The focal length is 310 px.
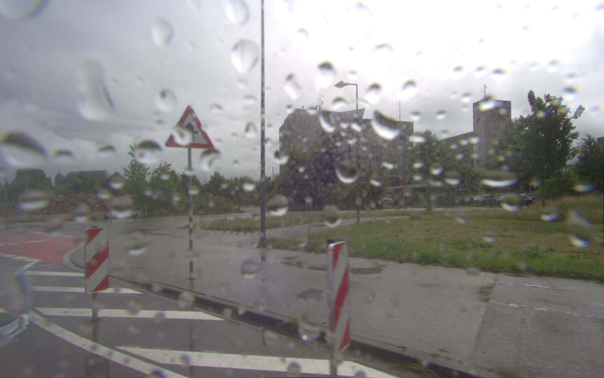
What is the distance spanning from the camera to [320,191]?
37.2 meters

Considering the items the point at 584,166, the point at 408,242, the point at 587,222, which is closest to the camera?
the point at 408,242

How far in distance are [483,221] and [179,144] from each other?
53.4 feet

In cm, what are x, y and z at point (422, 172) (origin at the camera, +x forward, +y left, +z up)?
(2694, -1050, 187)

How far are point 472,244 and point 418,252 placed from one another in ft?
9.32

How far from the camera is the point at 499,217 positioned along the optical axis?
18.6m

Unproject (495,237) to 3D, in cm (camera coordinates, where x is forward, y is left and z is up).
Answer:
(1049, -657, -139)

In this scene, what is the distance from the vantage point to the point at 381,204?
3992 cm

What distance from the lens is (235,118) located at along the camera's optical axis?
5.59m

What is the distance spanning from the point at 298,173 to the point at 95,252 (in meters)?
36.9

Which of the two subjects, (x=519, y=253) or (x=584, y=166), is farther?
(x=584, y=166)

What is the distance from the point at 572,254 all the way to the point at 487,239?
2289 mm

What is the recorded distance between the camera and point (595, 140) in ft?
112

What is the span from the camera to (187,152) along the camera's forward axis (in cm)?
563

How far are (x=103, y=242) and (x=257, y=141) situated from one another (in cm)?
289

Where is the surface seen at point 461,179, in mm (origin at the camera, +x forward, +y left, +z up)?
(42680, -22056, 2049)

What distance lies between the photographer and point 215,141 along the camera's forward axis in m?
5.83

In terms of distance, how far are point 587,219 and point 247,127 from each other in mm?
18823

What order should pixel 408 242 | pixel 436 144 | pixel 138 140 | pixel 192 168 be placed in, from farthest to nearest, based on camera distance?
1. pixel 436 144
2. pixel 408 242
3. pixel 192 168
4. pixel 138 140

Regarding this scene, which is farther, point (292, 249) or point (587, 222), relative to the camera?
point (587, 222)

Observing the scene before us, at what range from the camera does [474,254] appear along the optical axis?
720 centimetres

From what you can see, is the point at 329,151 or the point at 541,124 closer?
the point at 541,124

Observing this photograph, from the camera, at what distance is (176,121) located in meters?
5.50
